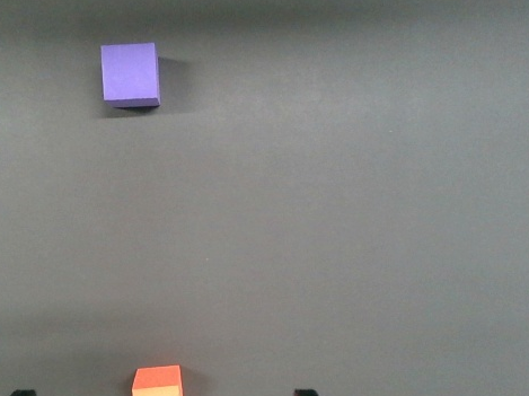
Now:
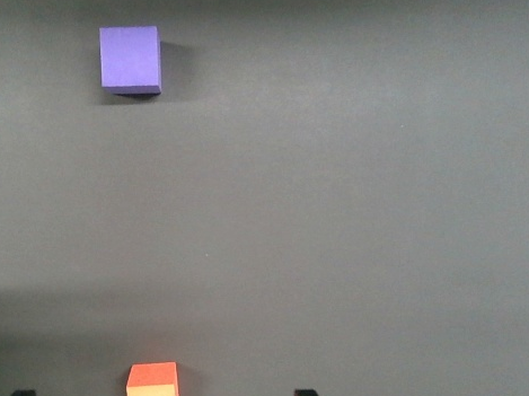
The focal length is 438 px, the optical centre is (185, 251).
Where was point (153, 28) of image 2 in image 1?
[152, 45]
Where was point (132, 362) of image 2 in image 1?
[137, 366]
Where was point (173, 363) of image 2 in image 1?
[176, 366]
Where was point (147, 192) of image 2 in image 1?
[148, 200]
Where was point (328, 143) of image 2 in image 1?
[321, 149]
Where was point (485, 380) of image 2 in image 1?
[483, 377]
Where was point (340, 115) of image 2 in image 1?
[331, 122]
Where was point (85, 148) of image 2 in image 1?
[88, 159]
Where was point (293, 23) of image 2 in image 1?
[284, 37]
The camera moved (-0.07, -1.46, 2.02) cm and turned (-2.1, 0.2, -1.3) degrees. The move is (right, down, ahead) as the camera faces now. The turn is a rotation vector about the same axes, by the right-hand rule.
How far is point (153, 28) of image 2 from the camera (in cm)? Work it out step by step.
Same point in image 1: (152, 45)
Lens distortion: small
Without the rotation = (152, 45) rotated by (2.1, -0.2, 1.3) degrees = (155, 24)
Shift in y = 24 - 28 = -4 px, too small to triangulate
Depth by eye: about 46.1 cm
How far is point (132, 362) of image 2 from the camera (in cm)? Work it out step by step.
Same point in image 1: (137, 366)
Lens distortion: small
Without the rotation = (137, 366) rotated by (2.1, -0.2, 1.3) degrees = (133, 348)
Shift in y = 348 - 362 = -14 px
Pixels from centre = 348 - 251 = 97 px
Depth = (focal length * move down - pixels from centre * move ahead) / shift = (438 * (-1.46) - 97 * 2.02) / (-14) = (-639.48 - 195.94) / (-14) = -835.42 / (-14) = 59.7 cm
